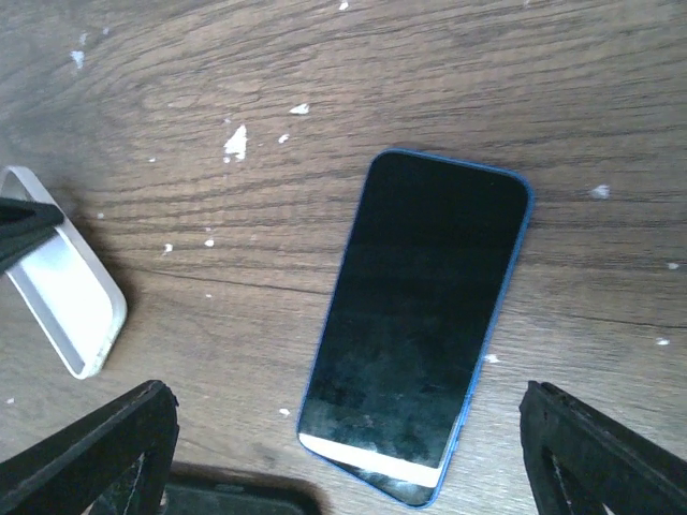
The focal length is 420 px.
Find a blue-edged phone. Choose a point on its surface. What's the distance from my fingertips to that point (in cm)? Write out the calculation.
Where the fingertips would meet: pixel (348, 408), depth ≈ 9.5 cm
Blue-edged phone: pixel (435, 240), depth ≈ 17.5 cm
Forward = object depth - fingertip depth = 17.5 - 9.5 = 8.0 cm
Right of the fingertips ≈ 3.8 cm
Down from the fingertips ≈ -4.1 cm
Total distance = √(forward² + right² + down²) = √(8.0² + 3.8² + (-4.1)²) = 9.8 cm
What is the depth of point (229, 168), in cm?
23.4
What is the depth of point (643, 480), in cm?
6.2
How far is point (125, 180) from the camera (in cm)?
27.2
